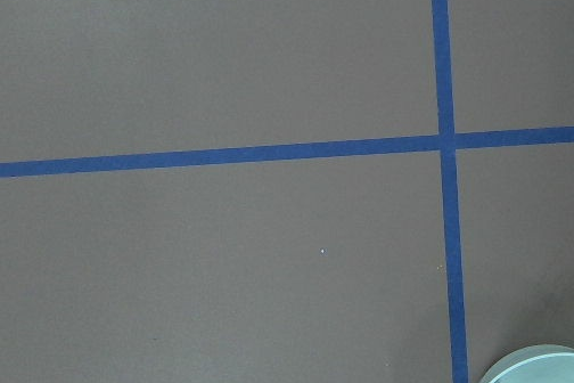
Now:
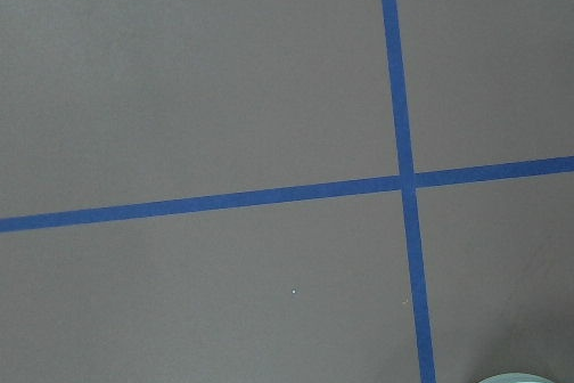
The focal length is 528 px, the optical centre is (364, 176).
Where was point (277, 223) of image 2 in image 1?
[307, 180]
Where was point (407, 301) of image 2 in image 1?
[440, 266]
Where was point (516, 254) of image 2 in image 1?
[558, 222]
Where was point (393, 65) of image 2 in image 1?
[438, 17]
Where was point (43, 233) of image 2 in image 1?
[61, 180]
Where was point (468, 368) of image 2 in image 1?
[501, 338]
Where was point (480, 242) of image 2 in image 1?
[520, 208]
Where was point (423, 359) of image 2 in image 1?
[454, 327]
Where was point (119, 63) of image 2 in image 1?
[145, 3]
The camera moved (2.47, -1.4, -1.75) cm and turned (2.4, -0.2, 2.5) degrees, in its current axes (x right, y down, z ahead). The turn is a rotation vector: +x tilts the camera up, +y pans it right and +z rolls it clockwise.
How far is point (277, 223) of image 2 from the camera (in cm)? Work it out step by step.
In image 1: (307, 180)
Lens distortion: small
With the camera's turn undone = (307, 180) rotated by (-2.4, 0.2, -2.5) degrees = (310, 205)
Parallax in x = 310 − 277 = 33 px
Pixels from centre = 310 − 364 = -54 px
Depth = (focal length × move right − pixels from centre × move ahead) ÷ parallax = (528 × 2.47 − (-54) × (-1.75)) ÷ 33 = (1304.16 − 94.5) ÷ 33 = 1209.66 ÷ 33 = 36.7 cm
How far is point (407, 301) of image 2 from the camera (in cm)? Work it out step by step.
In image 1: (440, 266)
Lens distortion: small
With the camera's turn undone = (440, 266) rotated by (-2.4, 0.2, -2.5) degrees = (447, 285)
Parallax in x = 447 − 407 = 40 px
Pixels from centre = 447 − 364 = 83 px
Depth = (focal length × move right − pixels from centre × move ahead) ÷ parallax = (528 × 2.47 − 83 × (-1.75)) ÷ 40 = (1304.16 − (-145.25)) ÷ 40 = 1449.41 ÷ 40 = 36.2 cm
